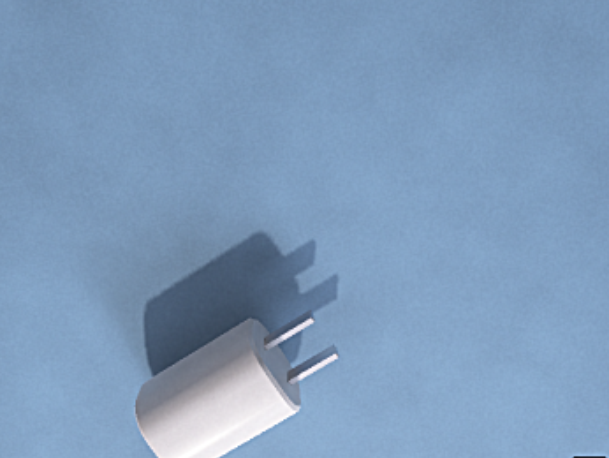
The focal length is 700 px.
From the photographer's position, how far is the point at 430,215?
0.209 metres

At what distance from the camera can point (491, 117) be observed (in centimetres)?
20.3

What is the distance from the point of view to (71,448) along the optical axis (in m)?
0.223

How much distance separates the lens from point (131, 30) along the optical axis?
0.192 m

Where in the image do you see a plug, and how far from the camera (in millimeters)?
(224, 395), 190 millimeters

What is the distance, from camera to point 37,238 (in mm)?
205

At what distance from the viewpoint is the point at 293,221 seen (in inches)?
8.16
